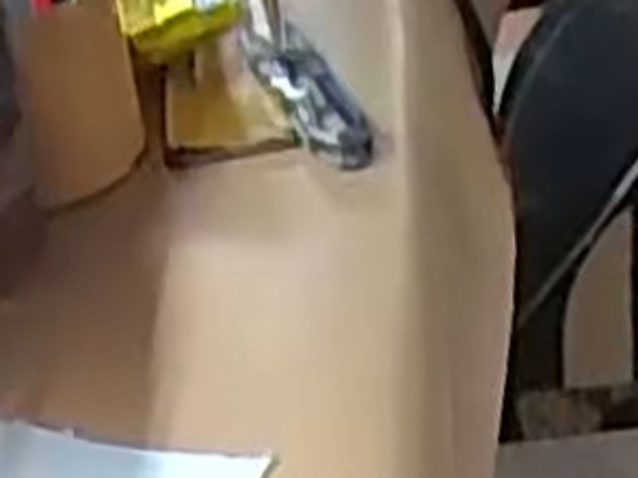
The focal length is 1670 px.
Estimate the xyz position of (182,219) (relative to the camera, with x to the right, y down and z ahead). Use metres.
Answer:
(-0.046, -0.007, 0.562)

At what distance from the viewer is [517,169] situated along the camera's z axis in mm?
728

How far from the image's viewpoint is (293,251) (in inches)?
21.60

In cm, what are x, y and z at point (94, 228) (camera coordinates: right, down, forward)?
(-7.4, -0.4, 55.1)

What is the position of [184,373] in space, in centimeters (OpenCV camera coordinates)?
(-4.0, 4.0, 50.3)

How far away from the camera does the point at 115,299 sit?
52.6 centimetres

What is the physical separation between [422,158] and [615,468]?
0.504 ft

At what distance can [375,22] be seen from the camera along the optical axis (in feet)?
2.344

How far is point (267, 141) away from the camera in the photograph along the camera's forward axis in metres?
0.595

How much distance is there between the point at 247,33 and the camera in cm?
65.2

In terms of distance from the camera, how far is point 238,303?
20.77 inches

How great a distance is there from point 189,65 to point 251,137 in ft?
0.168

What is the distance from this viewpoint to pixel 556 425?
0.719 metres

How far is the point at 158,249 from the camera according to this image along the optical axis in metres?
0.547
